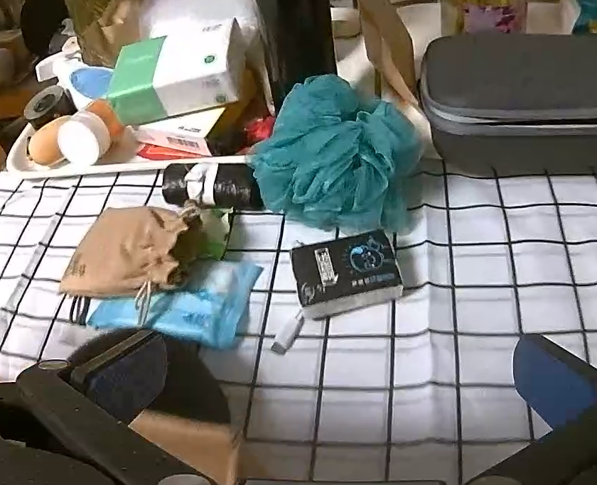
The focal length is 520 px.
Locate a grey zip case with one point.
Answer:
(538, 102)

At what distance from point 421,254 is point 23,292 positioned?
0.35 metres

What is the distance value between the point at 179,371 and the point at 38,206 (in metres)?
0.28

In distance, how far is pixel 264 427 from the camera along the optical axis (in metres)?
0.34

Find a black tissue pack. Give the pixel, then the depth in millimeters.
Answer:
[347,273], 370 millimeters

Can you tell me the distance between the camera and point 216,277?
409 millimetres

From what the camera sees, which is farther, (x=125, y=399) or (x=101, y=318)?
(x=101, y=318)

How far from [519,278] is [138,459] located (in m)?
0.36

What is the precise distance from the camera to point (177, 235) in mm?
391

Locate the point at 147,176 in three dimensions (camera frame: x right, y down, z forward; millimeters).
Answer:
(-153, -65, 524)

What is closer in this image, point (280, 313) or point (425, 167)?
point (280, 313)

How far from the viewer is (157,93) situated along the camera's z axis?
49.0 centimetres

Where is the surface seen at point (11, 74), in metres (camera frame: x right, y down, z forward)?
(-0.576, -0.319, 0.913)

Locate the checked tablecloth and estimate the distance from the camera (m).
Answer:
[492,283], 0.374 m

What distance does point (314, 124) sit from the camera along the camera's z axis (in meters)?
0.39

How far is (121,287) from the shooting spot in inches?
15.61

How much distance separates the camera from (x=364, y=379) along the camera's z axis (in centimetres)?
34.7

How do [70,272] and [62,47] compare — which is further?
[62,47]

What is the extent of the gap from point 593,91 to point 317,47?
23.6cm

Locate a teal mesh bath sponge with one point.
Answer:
[337, 162]

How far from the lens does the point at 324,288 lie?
0.37 m

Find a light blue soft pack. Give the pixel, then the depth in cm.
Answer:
(185, 300), 39.7 cm

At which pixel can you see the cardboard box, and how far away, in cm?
(193,439), 17.3 cm
